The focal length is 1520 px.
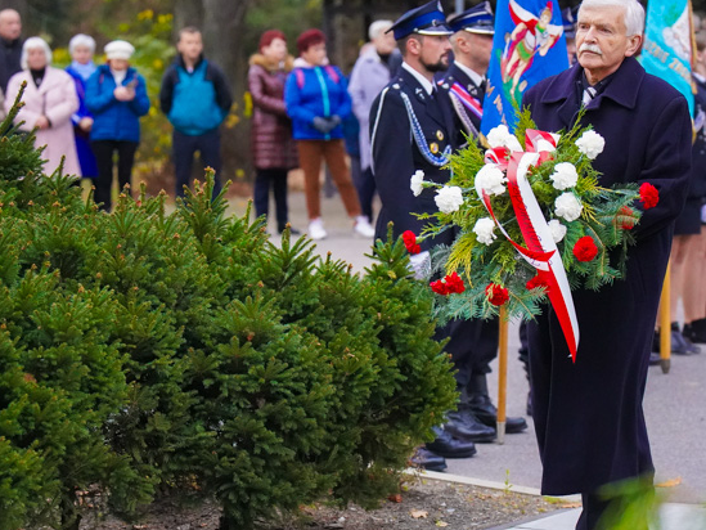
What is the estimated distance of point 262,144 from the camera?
16.4 m

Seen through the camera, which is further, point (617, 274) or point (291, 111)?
point (291, 111)

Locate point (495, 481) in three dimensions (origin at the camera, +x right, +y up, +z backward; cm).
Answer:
(68, -103, -718)

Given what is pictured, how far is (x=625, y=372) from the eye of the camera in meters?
4.95

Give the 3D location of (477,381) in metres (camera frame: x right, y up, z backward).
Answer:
(0.71, -0.66, -8.65)

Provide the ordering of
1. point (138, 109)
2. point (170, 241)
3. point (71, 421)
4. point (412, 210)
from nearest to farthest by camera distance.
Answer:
point (71, 421) < point (170, 241) < point (412, 210) < point (138, 109)

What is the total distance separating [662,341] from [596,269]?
558 cm

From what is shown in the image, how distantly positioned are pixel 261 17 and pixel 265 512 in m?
29.9

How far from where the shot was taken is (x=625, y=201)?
4.77 meters

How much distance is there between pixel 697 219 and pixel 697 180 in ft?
0.88

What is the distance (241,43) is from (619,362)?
18.4 m

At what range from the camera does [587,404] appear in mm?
4961

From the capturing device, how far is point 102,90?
15.2m

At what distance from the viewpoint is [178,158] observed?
639 inches

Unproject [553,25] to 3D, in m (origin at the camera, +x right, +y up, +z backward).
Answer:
(1.11, 1.33, -8.42)

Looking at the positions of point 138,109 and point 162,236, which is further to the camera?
point 138,109

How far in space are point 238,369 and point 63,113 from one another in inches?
378

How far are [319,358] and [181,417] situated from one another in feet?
1.81

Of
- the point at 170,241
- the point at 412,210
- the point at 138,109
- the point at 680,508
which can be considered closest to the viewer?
the point at 680,508

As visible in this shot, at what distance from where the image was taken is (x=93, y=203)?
5.90 m

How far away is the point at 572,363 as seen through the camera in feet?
16.3

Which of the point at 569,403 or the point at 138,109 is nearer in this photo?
the point at 569,403

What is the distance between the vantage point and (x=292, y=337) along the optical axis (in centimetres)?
529
